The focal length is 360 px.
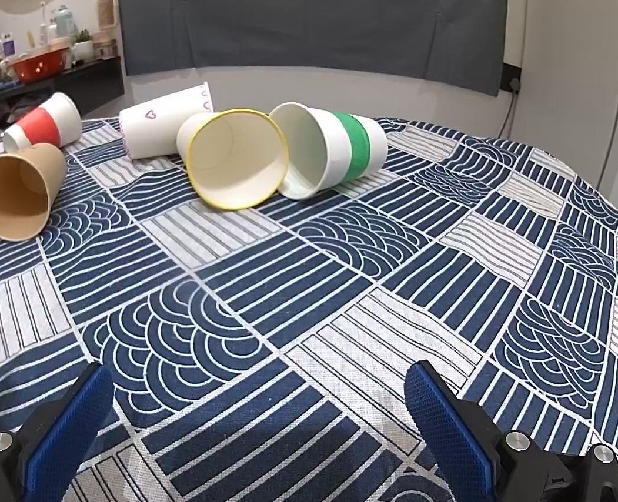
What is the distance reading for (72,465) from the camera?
0.214ft

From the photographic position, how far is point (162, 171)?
1.021ft

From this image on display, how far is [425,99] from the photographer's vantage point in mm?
968

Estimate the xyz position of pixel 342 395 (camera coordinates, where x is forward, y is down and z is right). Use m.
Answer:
(0.144, 0.060, 0.016)

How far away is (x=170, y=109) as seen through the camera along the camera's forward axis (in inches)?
11.78

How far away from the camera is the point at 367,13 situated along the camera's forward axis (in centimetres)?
83.4

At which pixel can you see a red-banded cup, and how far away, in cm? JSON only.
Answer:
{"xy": [44, 123], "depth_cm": 32.6}

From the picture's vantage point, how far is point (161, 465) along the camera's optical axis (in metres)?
0.109

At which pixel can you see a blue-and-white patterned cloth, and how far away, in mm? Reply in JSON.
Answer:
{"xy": [314, 297], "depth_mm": 192}

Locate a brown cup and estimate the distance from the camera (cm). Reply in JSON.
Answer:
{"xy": [17, 194], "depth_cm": 23.7}

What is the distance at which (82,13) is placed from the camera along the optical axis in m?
0.800

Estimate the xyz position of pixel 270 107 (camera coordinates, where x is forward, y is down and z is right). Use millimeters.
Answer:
(1015, -428, -105)

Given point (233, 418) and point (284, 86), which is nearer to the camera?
point (233, 418)

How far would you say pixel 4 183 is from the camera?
21.4 cm

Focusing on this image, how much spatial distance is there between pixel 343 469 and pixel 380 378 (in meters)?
0.047

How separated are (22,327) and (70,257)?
0.216 ft

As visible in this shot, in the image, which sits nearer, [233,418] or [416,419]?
[416,419]

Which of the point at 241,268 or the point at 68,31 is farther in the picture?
the point at 68,31

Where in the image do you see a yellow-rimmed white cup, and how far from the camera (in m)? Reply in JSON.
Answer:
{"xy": [238, 159], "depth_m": 0.262}

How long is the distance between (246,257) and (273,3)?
918mm

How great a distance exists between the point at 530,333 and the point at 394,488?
125 millimetres
